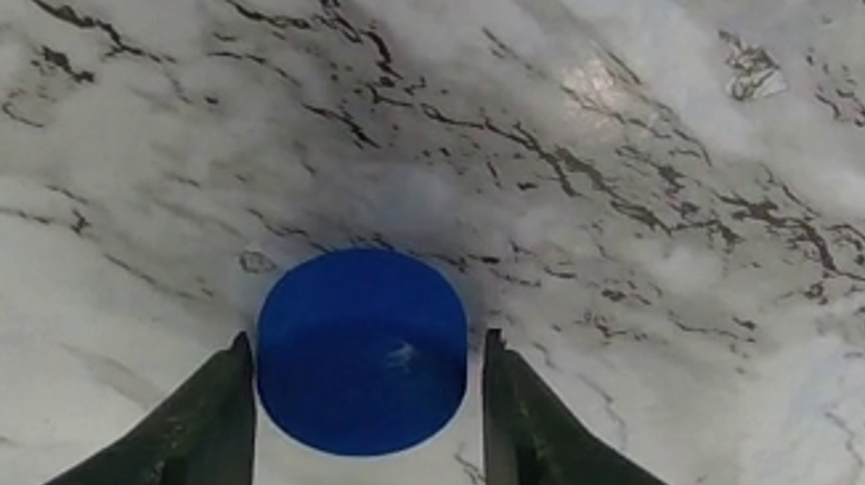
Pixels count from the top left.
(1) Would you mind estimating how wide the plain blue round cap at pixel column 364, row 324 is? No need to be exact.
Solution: 3cm
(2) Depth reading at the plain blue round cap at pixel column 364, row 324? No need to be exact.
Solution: 14cm
